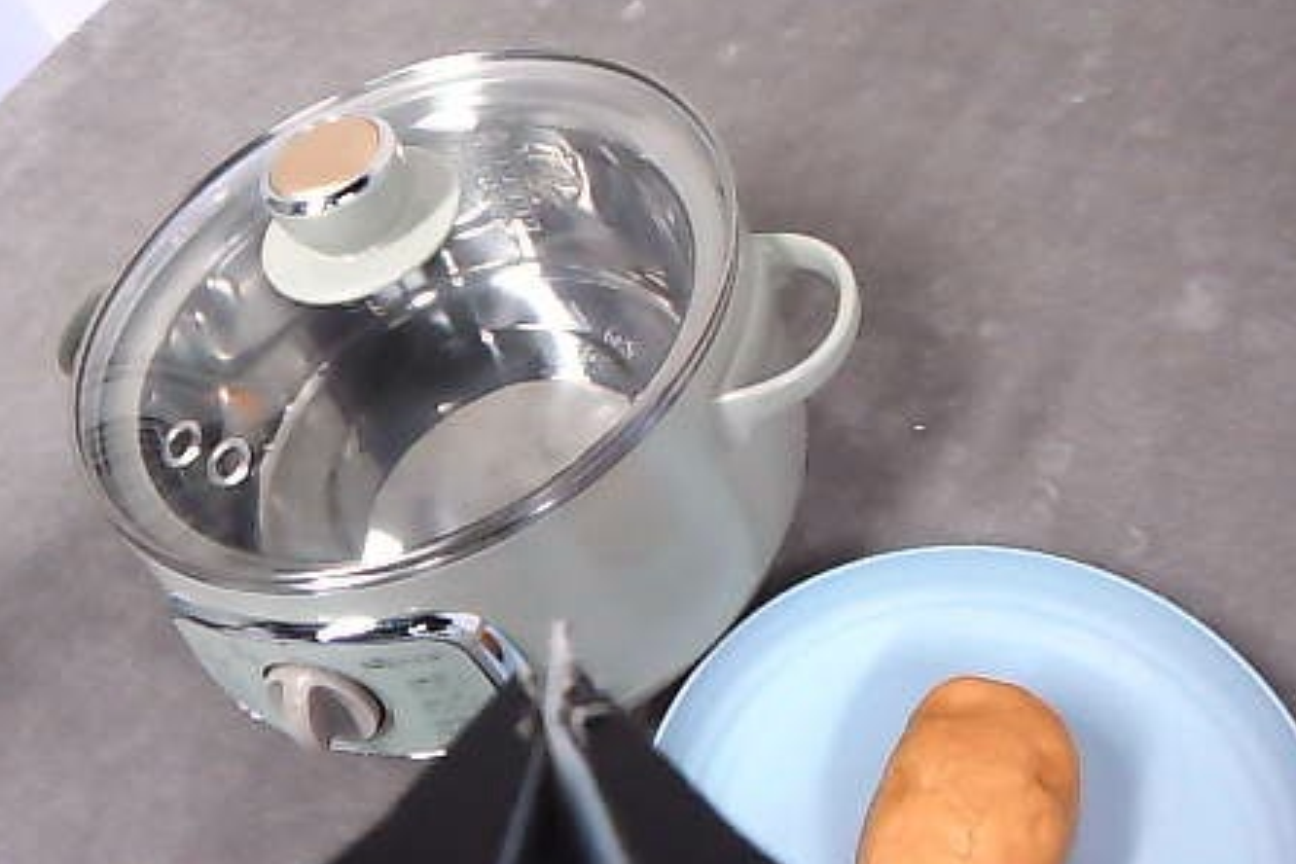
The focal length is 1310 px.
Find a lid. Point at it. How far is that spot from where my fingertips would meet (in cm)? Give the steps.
Where the fingertips would meet: at (550, 702), depth ~ 13.4 cm
Lid: at (442, 293), depth ~ 54.8 cm
Ahead = object depth - fingertip depth = 54.8 - 13.4 = 41.4 cm
Right of the fingertips ~ -4.6 cm
Down from the fingertips ~ -9.1 cm
Distance = sqrt(ahead**2 + right**2 + down**2) = sqrt(41.4**2 + (-4.6)**2 + (-9.1)**2) = 42.6 cm
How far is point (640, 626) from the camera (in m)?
0.425
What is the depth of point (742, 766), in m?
0.441
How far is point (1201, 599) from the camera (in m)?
0.438
